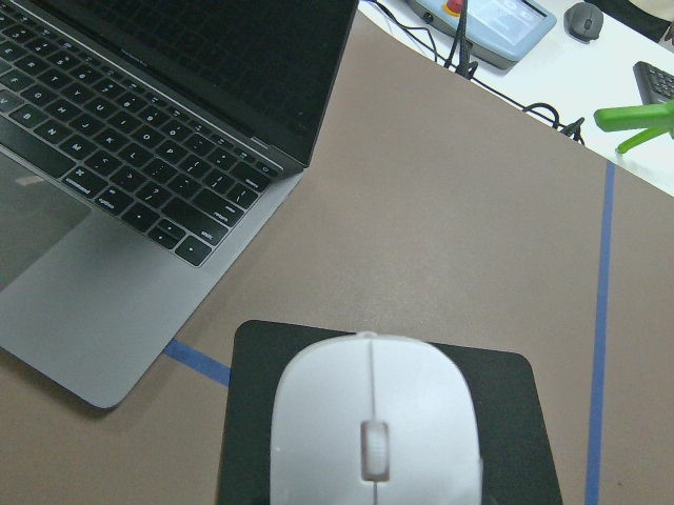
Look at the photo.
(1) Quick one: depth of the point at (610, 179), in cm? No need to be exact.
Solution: I'd estimate 51 centimetres.
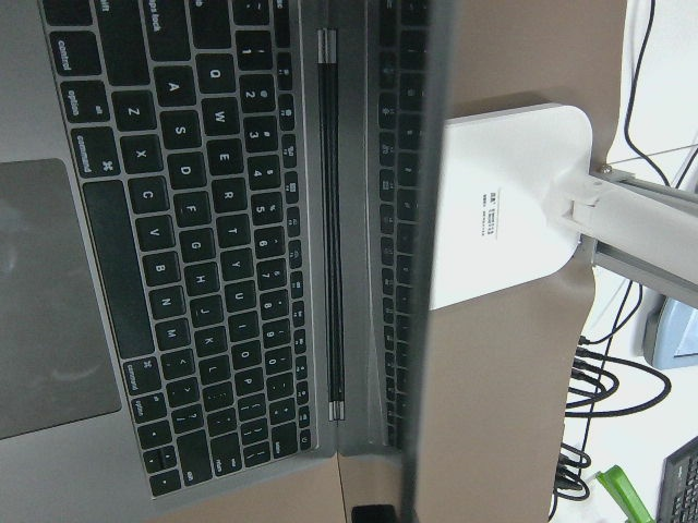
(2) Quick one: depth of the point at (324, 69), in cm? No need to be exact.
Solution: I'd estimate 26 centimetres.
